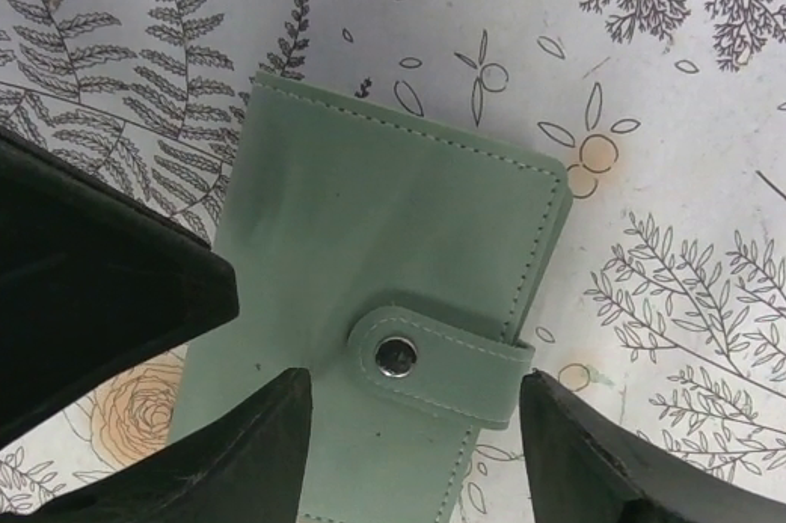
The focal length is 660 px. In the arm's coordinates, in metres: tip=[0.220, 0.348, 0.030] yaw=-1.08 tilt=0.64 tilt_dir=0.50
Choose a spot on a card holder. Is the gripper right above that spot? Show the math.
Card holder: pixel (383, 360)
Where the gripper would land: (415, 378)
Offset right in the image ~ -0.007 m
Offset up in the image ~ 0.005 m
Image right, in the arm's axes = (cos(yaw), sin(yaw)) = (cos(-1.08), sin(-1.08)) = (0.471, -0.882)
Image up, in the arm's axes = (-sin(yaw), cos(yaw)) = (0.882, 0.471)
Move = offset right * image right + offset up * image up = -0.007 * (0.471, -0.882) + 0.005 * (0.882, 0.471) = (0.001, 0.009) m
New position = tip + move = (0.220, 0.348) + (0.001, 0.009) = (0.221, 0.357) m
Length of the move = sqrt(0.001**2 + 0.009**2) = 0.009 m
Lined up (within 0.02 m)? 0.009 < 0.02, so yes
